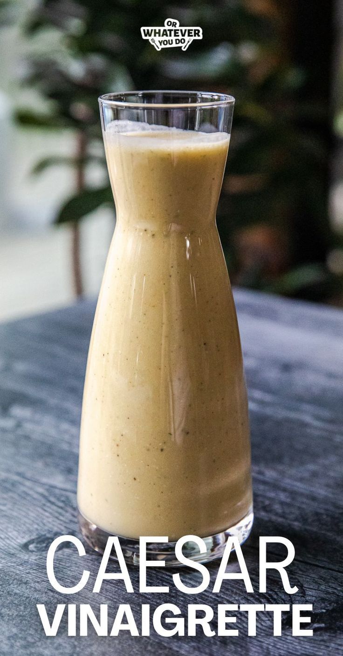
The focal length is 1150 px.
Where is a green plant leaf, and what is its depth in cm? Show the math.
Position in the image: (65, 162)
Endpoints: (33, 166), (103, 157)
Size in the image = √((103 − 33)² + (166 − 157)²) = 71 px
Physical size ≈ 6.7 cm
Depth = focal length × physical size ÷ size in the image = 1150 × 6.7 ÷ 71 = 108.5 cm
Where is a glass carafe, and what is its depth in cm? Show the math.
Position in the image: (166, 340)
Endpoints: (166, 91), (166, 560)
Size in the image = 560 − 91 = 469 px
Physical size ≈ 18.2 cm
Depth = focal length × physical size ÷ size in the image = 1150 × 18.2 ÷ 469 = 44.6 cm
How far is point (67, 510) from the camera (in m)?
0.505
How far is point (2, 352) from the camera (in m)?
0.711
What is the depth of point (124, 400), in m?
0.449
